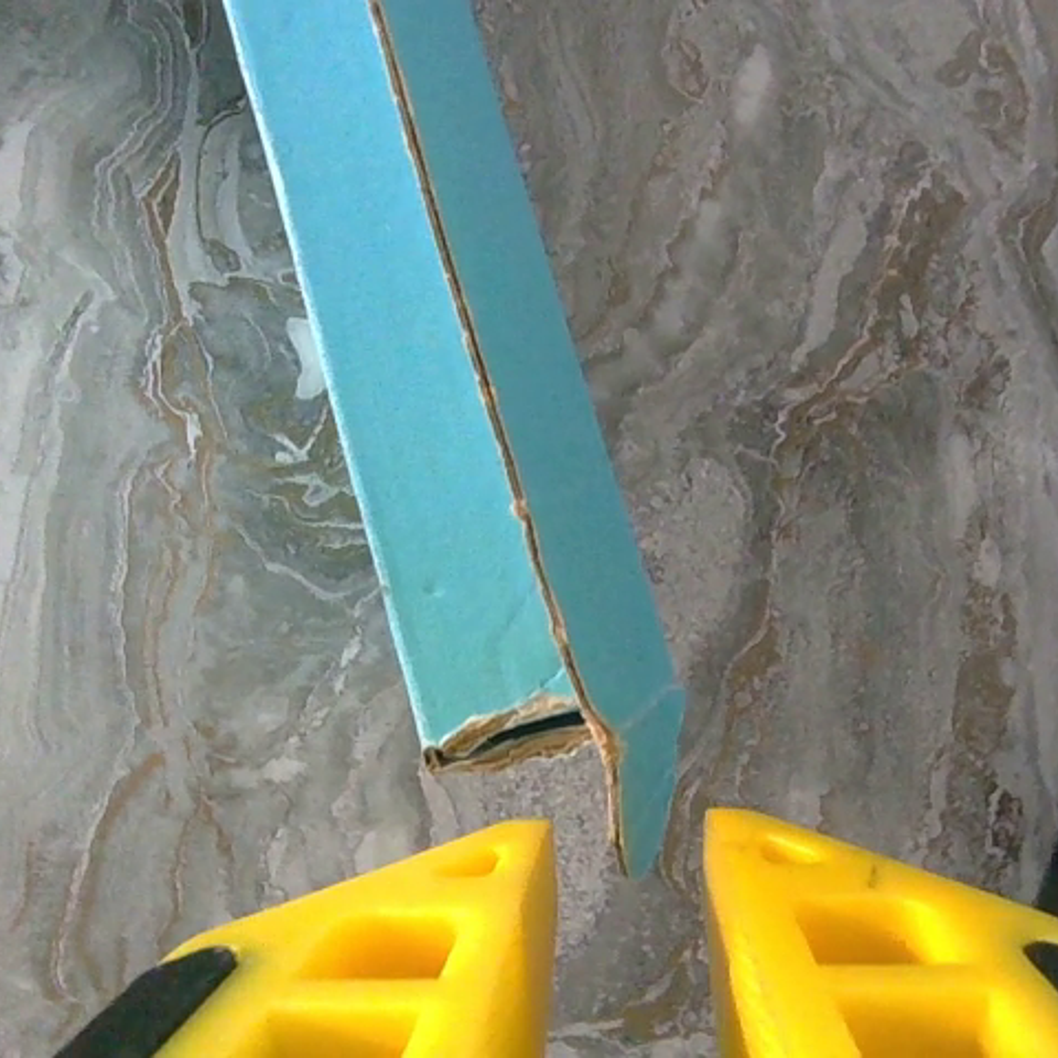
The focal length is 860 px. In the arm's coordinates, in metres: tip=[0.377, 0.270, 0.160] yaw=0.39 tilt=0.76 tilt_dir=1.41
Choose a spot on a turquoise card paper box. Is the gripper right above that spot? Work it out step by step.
Turquoise card paper box: at (527, 633)
Going straight down, the gripper lands at: (385, 765)
Offset right in the image ≈ -0.009 m, ignoring height (the point only appears right of the landing spot because of the viewpoint)
Offset up in the image ≈ 0.024 m
Image right, in the arm's axes = (cos(yaw), sin(yaw)) = (cos(0.39), sin(0.39)) = (0.925, 0.380)
Image up, in the arm's axes = (-sin(yaw), cos(yaw)) = (-0.380, 0.925)
Move = offset right · image right + offset up · image up = -0.009 · (0.925, 0.380) + 0.024 · (-0.380, 0.925) = (-0.017, 0.019) m
Target = tip + move = (0.377, 0.270) + (-0.017, 0.019) = (0.360, 0.289) m
Length of the move = √((-0.017)² + 0.019²) = 0.025 m
Lined up (within 0.02 m)? 0.025 ≥ 0.02, so no
